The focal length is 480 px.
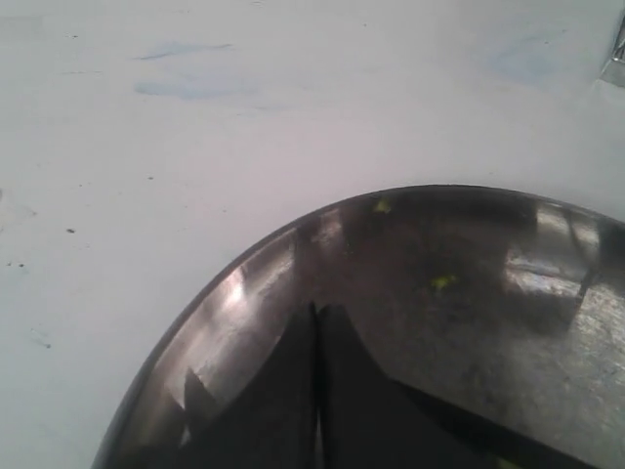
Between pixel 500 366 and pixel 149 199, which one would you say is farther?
pixel 149 199

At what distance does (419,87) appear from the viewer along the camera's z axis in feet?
0.955

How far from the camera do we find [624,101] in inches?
12.31

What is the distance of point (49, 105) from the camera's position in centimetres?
23.2

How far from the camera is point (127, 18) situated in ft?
0.975

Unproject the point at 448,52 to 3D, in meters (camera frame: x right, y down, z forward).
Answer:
(0.093, -0.108, 0.327)

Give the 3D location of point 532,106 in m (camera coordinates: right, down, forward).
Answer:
(0.134, -0.064, 0.293)

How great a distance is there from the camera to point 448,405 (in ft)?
0.504

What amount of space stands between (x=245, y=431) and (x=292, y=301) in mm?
99

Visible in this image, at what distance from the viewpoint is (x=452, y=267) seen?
18.8 centimetres

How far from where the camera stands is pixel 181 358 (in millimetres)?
144

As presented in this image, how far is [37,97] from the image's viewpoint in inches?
9.25

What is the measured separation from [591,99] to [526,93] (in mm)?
44

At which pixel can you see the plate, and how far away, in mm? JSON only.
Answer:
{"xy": [488, 343], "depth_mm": 171}

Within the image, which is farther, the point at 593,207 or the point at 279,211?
the point at 593,207

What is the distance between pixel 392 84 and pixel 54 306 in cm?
21.4

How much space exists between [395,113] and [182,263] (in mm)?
149

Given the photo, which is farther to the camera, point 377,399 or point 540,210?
point 540,210
